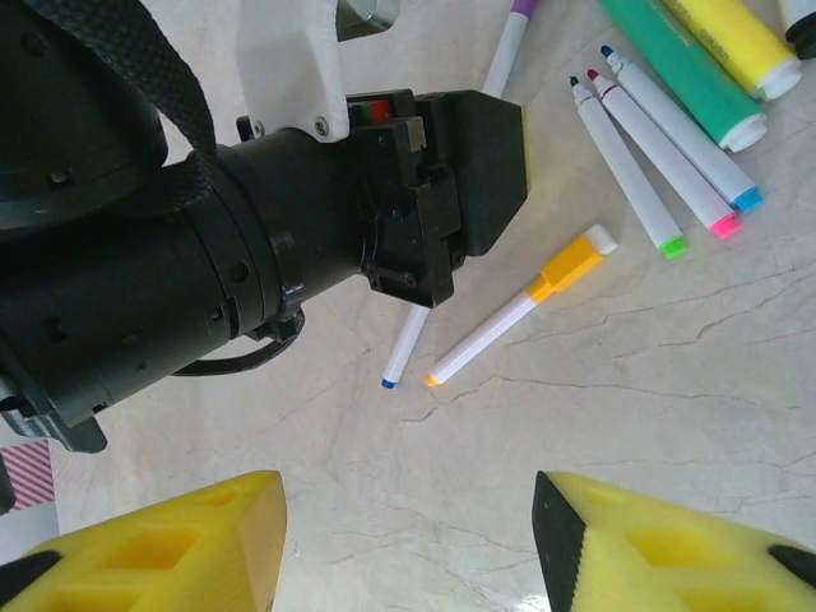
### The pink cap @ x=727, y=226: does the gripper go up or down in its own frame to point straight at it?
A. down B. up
B.

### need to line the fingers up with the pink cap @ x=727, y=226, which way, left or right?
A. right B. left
A.

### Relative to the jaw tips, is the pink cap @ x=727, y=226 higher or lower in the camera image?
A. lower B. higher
B.

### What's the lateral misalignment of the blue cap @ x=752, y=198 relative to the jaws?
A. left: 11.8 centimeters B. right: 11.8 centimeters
B.

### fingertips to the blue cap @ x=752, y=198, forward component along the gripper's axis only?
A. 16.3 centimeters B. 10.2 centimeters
B.

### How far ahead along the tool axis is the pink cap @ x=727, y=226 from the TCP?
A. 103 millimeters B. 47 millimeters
A.

